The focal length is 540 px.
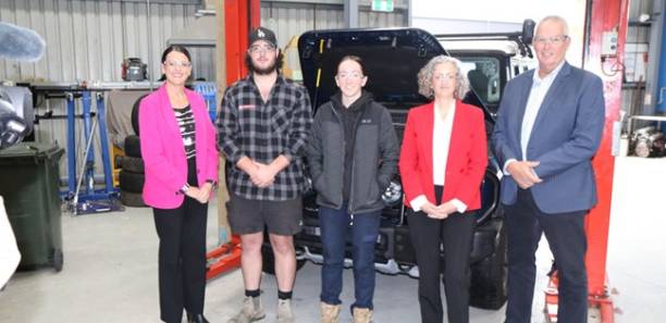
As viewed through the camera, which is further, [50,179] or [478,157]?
[50,179]

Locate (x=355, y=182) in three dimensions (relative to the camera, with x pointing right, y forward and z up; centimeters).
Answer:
(12, 276, -11)

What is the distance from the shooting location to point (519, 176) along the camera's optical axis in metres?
2.47

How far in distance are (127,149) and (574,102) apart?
5.43 m

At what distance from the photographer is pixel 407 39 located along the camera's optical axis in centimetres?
302

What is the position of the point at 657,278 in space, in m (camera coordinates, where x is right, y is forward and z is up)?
(2.39, 3.93, -0.86)

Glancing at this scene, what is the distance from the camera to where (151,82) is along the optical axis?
721 centimetres

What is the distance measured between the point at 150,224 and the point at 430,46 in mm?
3806

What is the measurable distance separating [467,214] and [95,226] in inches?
170

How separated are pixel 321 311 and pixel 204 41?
5.29 meters

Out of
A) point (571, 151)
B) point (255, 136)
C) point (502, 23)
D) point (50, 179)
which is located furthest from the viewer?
point (502, 23)

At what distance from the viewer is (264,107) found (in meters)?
2.84

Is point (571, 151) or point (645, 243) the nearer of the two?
point (571, 151)

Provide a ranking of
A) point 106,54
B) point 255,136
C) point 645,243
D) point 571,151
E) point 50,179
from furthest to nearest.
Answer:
point 106,54 → point 645,243 → point 50,179 → point 255,136 → point 571,151

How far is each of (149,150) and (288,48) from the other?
482 centimetres

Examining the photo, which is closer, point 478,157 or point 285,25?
point 478,157

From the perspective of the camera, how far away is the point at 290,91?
2.88 m

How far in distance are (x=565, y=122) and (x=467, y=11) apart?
1156cm

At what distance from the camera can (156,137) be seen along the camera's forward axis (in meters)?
2.63

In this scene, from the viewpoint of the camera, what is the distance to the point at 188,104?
2781 millimetres

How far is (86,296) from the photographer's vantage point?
11.8ft

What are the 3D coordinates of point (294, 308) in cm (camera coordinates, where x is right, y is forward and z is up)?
(-25, 340, -93)

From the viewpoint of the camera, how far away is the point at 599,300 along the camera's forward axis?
3133 millimetres
